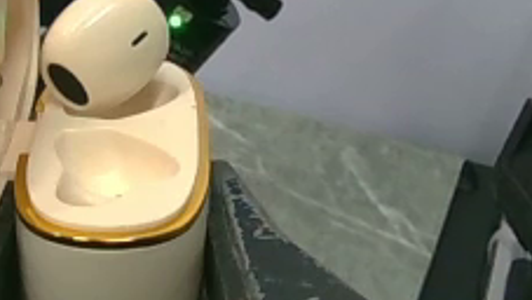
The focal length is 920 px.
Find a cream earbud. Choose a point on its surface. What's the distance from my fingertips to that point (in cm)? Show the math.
Where the fingertips would meet: pixel (126, 178), depth ≈ 14.9 cm
Cream earbud: pixel (106, 45), depth ≈ 12.0 cm
Ahead = object depth - fingertip depth = 12.0 - 14.9 = -2.9 cm
Right of the fingertips ≈ -0.1 cm
Down from the fingertips ≈ -2.1 cm
Distance = √(ahead² + right² + down²) = √((-2.9)² + (-0.1)² + (-2.1)²) = 3.6 cm
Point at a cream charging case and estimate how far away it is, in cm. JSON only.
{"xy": [111, 186], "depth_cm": 11.1}
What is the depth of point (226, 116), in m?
0.754
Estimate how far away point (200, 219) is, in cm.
10.5
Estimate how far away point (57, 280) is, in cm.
10.1
